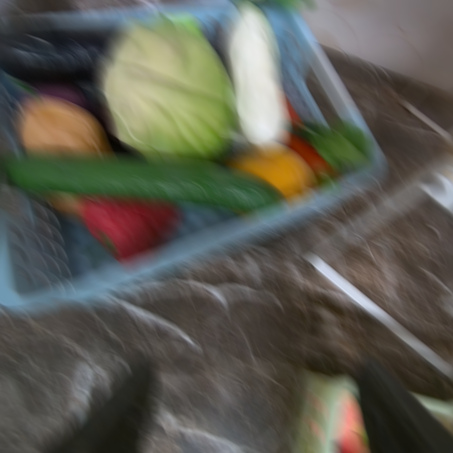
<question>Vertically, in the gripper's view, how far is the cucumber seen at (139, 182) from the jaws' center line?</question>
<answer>3.6 centimetres up</answer>
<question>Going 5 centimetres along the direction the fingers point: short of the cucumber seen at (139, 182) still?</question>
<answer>Yes</answer>
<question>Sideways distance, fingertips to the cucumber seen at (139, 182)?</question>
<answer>7.6 centimetres left</answer>
